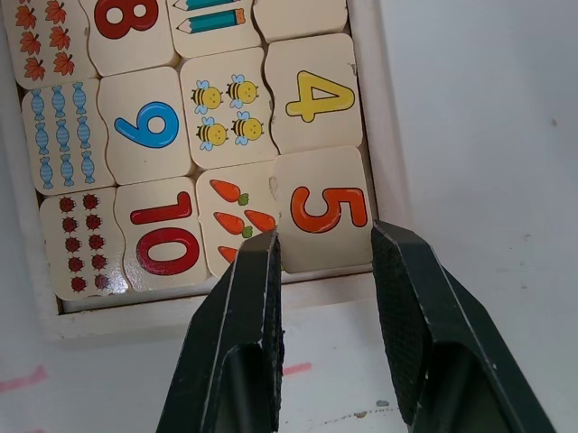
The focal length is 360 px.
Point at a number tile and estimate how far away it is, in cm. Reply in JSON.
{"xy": [323, 227], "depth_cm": 9.8}
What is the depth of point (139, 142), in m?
0.114
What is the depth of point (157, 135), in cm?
11.4
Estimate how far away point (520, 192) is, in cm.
11.0
